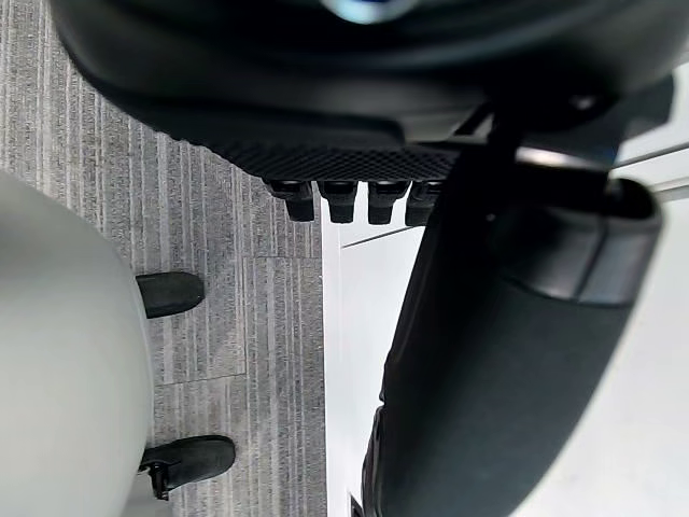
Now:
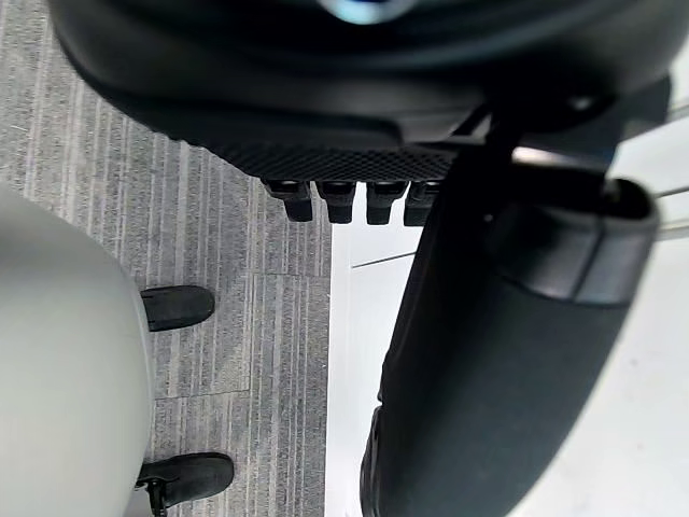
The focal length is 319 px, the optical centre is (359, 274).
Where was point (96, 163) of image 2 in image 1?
[70, 148]
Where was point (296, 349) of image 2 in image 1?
[290, 331]
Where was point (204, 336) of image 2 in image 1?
[196, 322]
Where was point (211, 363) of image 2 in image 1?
[205, 349]
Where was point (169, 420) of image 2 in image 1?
[167, 406]
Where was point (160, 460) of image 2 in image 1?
[161, 444]
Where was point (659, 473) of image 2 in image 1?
[650, 447]
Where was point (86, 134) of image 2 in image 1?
[57, 117]
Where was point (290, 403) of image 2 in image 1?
[287, 384]
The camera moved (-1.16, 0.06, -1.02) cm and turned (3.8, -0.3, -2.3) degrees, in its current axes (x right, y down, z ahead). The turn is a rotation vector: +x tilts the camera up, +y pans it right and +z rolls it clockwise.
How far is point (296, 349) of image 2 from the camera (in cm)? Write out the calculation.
In image 1: (290, 331)
Lens distortion: small
Corrected for the turn = (290, 331) rotated by (-3.8, 0.3, 2.3) degrees = (288, 350)
Disparity in x = 288 - 296 = -8 px, too small to triangulate
Depth by eye ≈ 60.7 cm
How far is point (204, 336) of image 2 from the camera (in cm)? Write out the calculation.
In image 1: (196, 322)
Lens distortion: small
Corrected for the turn = (196, 322) rotated by (-3.8, 0.3, 2.3) degrees = (194, 337)
Disparity in x = 194 - 204 = -10 px
Pixels from centre = 194 - 359 = -165 px
Depth = (focal length × move right - pixels from centre × move ahead) / disparity = (319 × (-1.16) - (-165) × (-1.02)) / (-10) = (-370.04 - 168.3) / (-10) = -538.34 / (-10) = 53.8 cm
